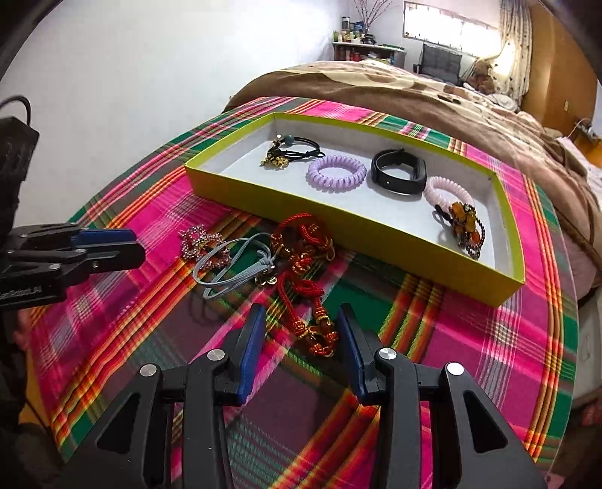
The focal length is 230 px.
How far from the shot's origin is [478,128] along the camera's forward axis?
50.9 centimetres

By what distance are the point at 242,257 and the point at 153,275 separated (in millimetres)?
72

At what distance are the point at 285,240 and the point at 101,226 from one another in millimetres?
221

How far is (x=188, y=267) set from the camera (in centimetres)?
15.2

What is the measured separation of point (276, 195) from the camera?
148mm

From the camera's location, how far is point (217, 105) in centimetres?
129.9

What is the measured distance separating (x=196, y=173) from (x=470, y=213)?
0.22 meters

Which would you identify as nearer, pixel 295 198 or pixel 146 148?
pixel 295 198

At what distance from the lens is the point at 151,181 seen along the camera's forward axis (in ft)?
0.77

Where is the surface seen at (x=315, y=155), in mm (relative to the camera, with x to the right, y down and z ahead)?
(17, -100, 225)

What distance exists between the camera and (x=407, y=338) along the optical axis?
0.373 ft

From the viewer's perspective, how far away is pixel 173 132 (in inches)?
45.68

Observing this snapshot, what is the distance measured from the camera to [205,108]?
1.25 metres

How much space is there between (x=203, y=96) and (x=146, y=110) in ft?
1.34

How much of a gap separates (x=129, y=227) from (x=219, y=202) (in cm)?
10.2

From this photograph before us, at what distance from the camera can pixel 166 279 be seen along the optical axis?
14.7 centimetres

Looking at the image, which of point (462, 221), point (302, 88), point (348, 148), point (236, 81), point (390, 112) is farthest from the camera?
point (236, 81)

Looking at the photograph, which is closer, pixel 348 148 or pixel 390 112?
pixel 348 148

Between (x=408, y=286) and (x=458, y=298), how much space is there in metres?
0.04

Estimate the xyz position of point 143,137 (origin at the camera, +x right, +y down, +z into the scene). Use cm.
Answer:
(-91.1, -67.7, 100.6)

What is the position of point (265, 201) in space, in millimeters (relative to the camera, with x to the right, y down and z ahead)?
(-23, -36, 158)

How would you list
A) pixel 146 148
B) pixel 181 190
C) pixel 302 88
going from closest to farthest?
pixel 181 190 → pixel 302 88 → pixel 146 148

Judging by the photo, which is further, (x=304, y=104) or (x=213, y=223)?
(x=304, y=104)
